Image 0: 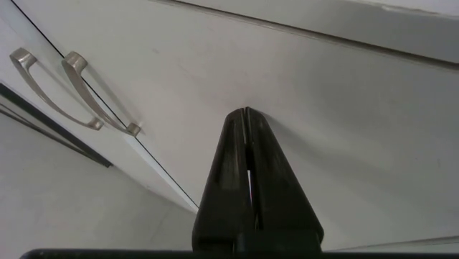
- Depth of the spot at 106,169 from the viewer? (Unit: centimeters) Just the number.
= 94.8
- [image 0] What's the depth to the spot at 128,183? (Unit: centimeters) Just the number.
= 91.3
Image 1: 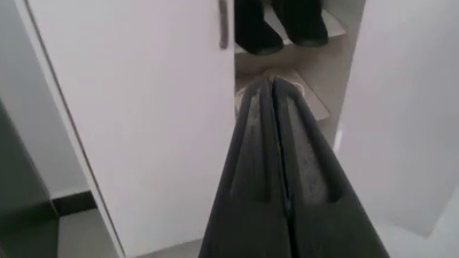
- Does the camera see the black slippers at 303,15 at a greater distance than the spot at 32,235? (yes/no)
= no
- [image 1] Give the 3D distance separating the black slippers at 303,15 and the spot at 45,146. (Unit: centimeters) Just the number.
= 66.0
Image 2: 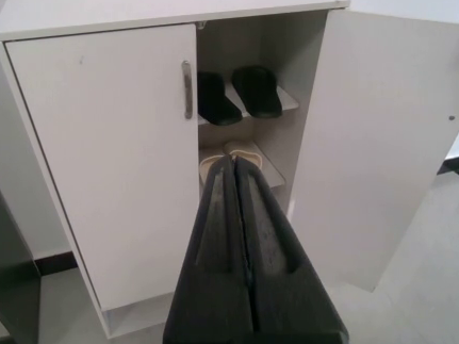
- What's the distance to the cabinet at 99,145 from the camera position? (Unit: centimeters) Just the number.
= 53.8
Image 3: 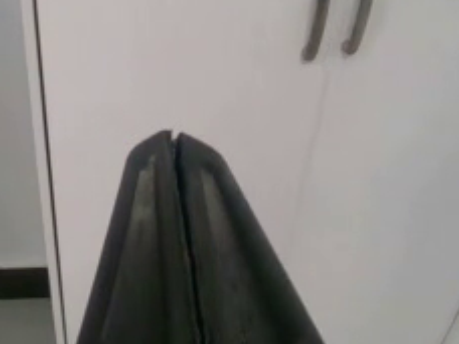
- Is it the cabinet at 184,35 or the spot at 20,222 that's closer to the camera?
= cabinet at 184,35
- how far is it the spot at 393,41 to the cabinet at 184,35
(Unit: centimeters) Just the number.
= 17.9
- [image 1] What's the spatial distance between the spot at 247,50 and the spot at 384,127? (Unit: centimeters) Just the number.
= 29.9
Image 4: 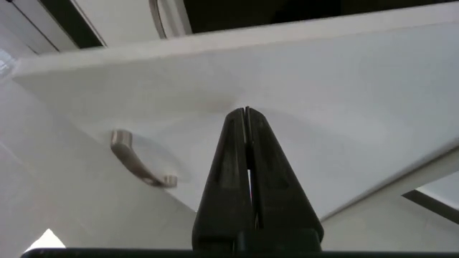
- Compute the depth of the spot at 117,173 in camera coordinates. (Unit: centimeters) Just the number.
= 98.3
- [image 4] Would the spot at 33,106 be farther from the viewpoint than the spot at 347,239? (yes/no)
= yes
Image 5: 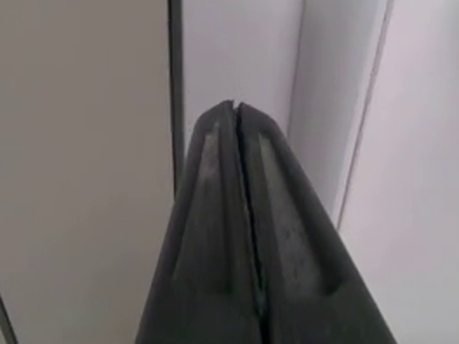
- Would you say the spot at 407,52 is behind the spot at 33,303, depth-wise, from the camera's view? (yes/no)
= no
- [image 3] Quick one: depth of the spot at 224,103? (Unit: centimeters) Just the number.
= 60.7
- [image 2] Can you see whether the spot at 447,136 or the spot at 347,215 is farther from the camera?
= spot at 347,215
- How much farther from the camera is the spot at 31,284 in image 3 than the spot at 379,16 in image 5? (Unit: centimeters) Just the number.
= 58.7
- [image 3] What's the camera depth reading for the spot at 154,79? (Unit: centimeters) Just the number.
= 57.8
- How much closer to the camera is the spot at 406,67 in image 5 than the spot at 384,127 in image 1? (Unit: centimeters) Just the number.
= 16.2
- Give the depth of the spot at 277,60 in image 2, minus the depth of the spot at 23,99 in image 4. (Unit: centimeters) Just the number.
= -53.6
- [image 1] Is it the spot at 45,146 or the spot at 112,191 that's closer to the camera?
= spot at 112,191
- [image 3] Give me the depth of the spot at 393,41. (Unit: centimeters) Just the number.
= 59.9
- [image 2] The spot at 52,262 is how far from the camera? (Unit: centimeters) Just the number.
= 100.9
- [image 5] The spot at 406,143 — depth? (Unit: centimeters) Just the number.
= 60.8
